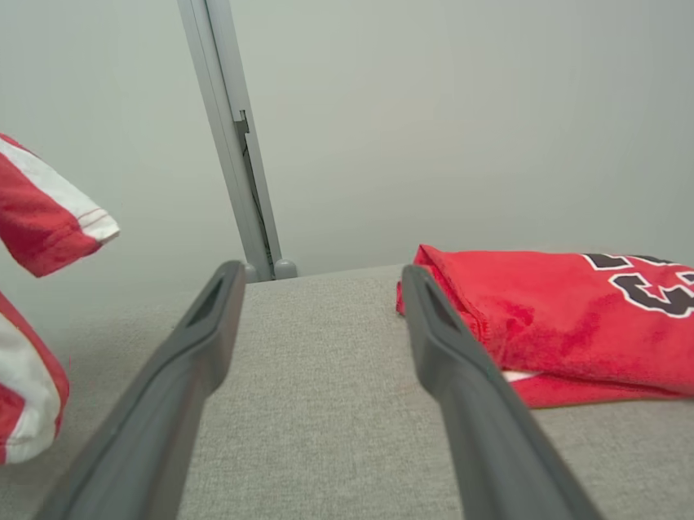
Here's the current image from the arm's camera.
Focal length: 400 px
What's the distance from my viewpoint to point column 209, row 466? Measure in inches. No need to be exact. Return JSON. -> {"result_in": 9}
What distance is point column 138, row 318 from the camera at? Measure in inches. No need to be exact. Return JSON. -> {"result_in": 15}
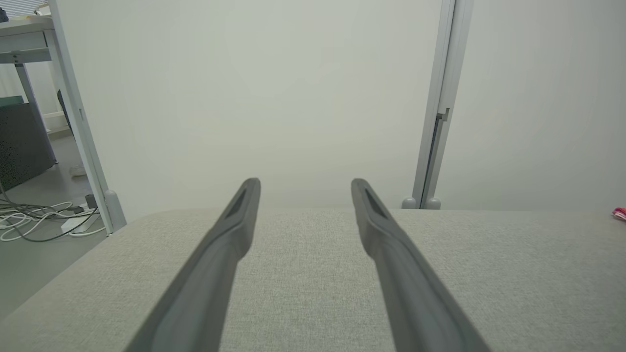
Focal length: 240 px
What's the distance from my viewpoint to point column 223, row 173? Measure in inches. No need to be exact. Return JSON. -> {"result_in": 29}
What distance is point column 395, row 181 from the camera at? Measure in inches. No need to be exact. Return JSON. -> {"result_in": 28}
